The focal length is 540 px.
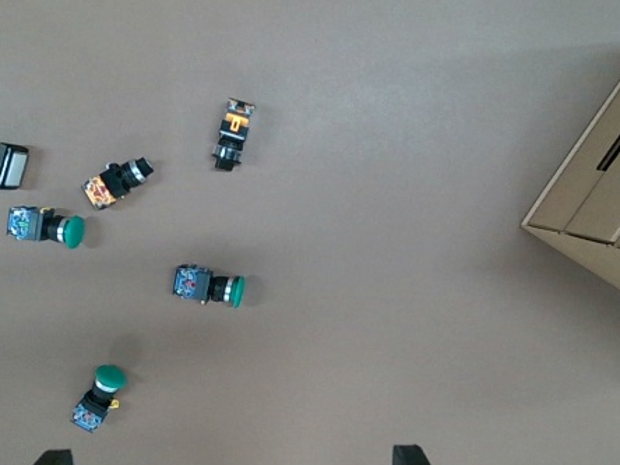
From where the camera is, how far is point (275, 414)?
26.03 inches

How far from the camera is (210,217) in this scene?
625 millimetres

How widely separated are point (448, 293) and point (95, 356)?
0.435m

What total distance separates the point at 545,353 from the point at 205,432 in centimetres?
42.8

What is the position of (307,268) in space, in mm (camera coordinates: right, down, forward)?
(-3, 43, 639)

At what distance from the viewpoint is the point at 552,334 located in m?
0.666

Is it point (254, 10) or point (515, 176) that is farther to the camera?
point (515, 176)

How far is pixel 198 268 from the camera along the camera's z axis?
61.2 centimetres

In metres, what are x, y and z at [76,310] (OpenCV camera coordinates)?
(-0.283, 0.094, 0.630)

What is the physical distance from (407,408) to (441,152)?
312mm

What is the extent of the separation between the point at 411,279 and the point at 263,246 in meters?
0.179

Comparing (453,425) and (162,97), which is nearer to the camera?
(162,97)

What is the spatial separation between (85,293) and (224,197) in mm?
204

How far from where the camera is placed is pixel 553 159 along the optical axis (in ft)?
2.095

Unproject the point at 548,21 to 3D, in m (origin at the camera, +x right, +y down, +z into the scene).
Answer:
(0.259, -0.230, 0.619)

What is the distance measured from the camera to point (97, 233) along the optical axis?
62.0 cm

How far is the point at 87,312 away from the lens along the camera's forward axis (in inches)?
24.85

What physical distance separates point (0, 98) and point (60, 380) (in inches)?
13.49

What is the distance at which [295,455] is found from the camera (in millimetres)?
670

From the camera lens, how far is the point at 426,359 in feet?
2.173

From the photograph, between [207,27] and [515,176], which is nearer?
[207,27]
